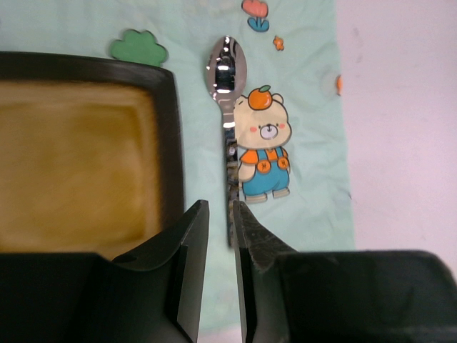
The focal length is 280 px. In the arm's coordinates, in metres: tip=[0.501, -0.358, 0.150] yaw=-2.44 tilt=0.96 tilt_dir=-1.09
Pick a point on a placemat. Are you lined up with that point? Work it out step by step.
Placemat: pixel (307, 71)
Going straight down, the gripper lands at: (187, 198)
Gap right in the image ≈ 0.138 m
Gap up in the image ≈ 0.140 m
Image right, in the arm's axes = (cos(yaw), sin(yaw)) = (cos(-2.44), sin(-2.44)) = (-0.764, -0.645)
Image up, in the arm's axes = (-sin(yaw), cos(yaw)) = (0.645, -0.764)
Move = gap right * image right + gap up * image up = 0.138 * (-0.764, -0.645) + 0.140 * (0.645, -0.764) = (-0.015, -0.196) m
Target = tip + move = (0.501, -0.358) + (-0.015, -0.196) = (0.486, -0.554) m
Distance to move = sqrt((-0.015)^2 + (-0.196)^2) = 0.197 m
Lined up (within 0.02 m)? 0.197 >= 0.02, so no
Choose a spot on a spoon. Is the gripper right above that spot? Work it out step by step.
Spoon: pixel (227, 71)
Going straight down, the gripper lands at: (187, 198)
Gap right in the image ≈ 0.037 m
Gap up in the image ≈ 0.120 m
Image right, in the arm's axes = (cos(yaw), sin(yaw)) = (cos(-2.44), sin(-2.44)) = (-0.764, -0.645)
Image up, in the arm's axes = (-sin(yaw), cos(yaw)) = (0.645, -0.764)
Move = gap right * image right + gap up * image up = 0.037 * (-0.764, -0.645) + 0.120 * (0.645, -0.764) = (0.049, -0.116) m
Target = tip + move = (0.501, -0.358) + (0.049, -0.116) = (0.550, -0.474) m
Distance to move = sqrt(0.049^2 + (-0.116)^2) = 0.126 m
Lined up (within 0.02 m)? 0.126 >= 0.02, so no
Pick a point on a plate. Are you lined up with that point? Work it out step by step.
Plate: pixel (78, 164)
Going straight down, the gripper lands at: (187, 198)
Gap right in the image ≈ -0.094 m
Gap up in the image ≈ 0.030 m
Image right, in the arm's axes = (cos(yaw), sin(yaw)) = (cos(-2.44), sin(-2.44)) = (-0.764, -0.645)
Image up, in the arm's axes = (-sin(yaw), cos(yaw)) = (0.645, -0.764)
Move = gap right * image right + gap up * image up = -0.094 * (-0.764, -0.645) + 0.030 * (0.645, -0.764) = (0.091, 0.038) m
Target = tip + move = (0.501, -0.358) + (0.091, 0.038) = (0.592, -0.320) m
Distance to move = sqrt(0.091^2 + 0.038^2) = 0.099 m
Lined up (within 0.02 m)? 0.099 >= 0.02, so no
